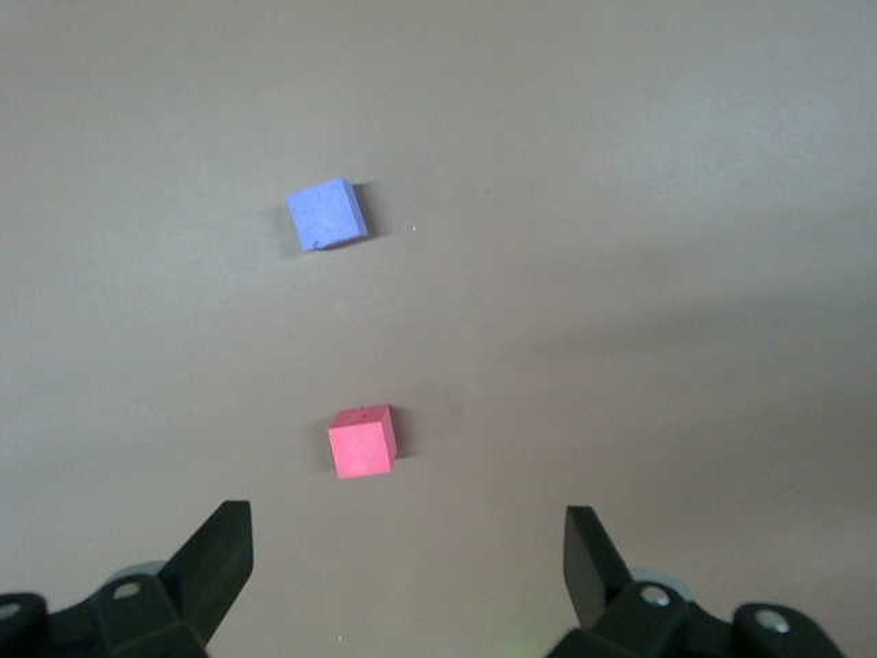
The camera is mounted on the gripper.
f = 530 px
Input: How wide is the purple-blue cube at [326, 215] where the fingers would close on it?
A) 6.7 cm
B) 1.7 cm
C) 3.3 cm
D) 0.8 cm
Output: A
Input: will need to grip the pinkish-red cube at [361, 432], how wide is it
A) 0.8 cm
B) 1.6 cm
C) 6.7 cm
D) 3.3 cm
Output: C
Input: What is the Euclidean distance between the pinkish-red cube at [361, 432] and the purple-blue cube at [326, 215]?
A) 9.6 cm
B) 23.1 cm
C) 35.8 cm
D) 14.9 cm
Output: B
